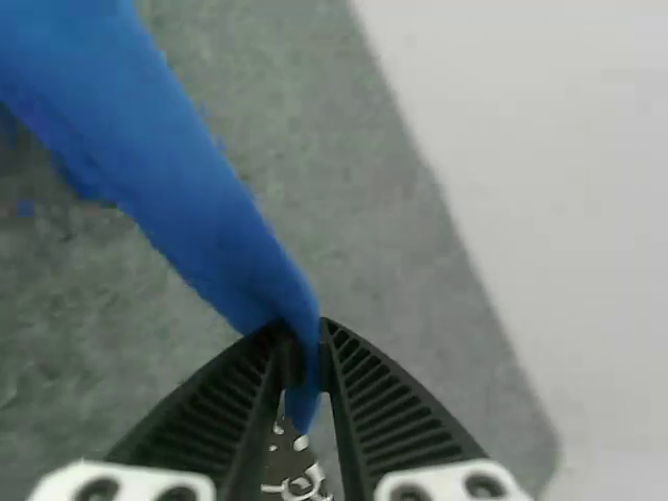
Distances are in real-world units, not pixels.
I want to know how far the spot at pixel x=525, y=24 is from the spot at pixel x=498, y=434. 0.432 m
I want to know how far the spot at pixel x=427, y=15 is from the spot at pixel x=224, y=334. 0.306 m
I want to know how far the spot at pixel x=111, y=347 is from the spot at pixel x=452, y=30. 0.349 m
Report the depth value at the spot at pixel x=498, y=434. Close to 0.549 m.
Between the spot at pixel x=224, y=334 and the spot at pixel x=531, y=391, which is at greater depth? The farther one is the spot at pixel x=531, y=391.
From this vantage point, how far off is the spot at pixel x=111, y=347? Its depth is about 0.283 m.
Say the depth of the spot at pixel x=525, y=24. Roughly 0.356 m from the viewpoint.
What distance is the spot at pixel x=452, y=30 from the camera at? Looks like 0.391 m.
